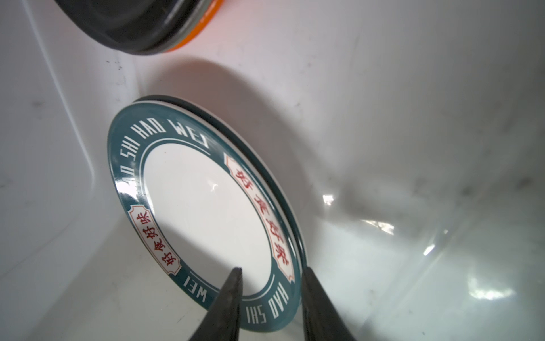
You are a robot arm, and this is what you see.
Estimate the distance from the camera to pixel (212, 309). Answer in meters. Just the number. Answer: 0.068
Would pixel (453, 327) be more than 0.21 m from the camera in this shot? Answer: No.
does the camera sit more than 0.06 m from pixel (310, 276) Answer: Yes.
Please tell me whether pixel (83, 49) or pixel (311, 145) is farther from the camera. Answer: pixel (83, 49)
